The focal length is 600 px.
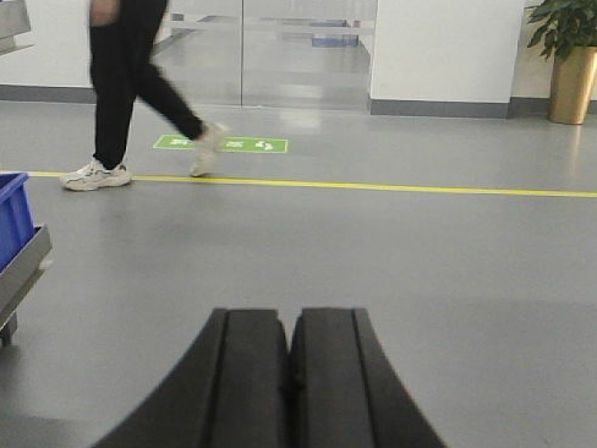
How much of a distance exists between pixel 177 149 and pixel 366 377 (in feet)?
10.312

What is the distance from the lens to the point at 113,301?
1805 mm

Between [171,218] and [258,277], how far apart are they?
0.569 metres

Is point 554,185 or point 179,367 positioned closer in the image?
point 179,367

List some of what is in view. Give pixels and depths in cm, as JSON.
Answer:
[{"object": "tall gold pot", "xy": [574, 86], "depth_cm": 390.6}, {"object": "person", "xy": [127, 31], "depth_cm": 227.0}, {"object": "grey floor", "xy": [452, 263], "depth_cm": 212.0}, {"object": "green floor sticker", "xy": [222, 142], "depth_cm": 282.7}, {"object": "potted plant", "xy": [580, 18], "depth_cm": 364.8}]

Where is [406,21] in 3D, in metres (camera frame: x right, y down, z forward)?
(0.702, -1.307, 3.815)

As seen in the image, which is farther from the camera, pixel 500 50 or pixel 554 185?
pixel 500 50

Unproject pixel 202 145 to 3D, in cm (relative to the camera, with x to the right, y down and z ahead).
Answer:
(-44.5, -36.7, 276.6)

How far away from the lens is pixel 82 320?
5.616ft

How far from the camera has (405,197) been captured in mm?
2665

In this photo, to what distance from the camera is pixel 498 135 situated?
365.8 centimetres

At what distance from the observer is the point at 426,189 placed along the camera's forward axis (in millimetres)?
2774

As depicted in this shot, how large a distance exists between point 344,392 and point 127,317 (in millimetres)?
1725

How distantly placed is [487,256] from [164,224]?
119.9 centimetres

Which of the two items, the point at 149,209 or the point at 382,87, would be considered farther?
the point at 382,87

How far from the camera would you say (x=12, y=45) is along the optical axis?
1227mm

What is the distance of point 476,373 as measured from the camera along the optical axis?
158.1cm

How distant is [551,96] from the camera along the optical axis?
13.292ft
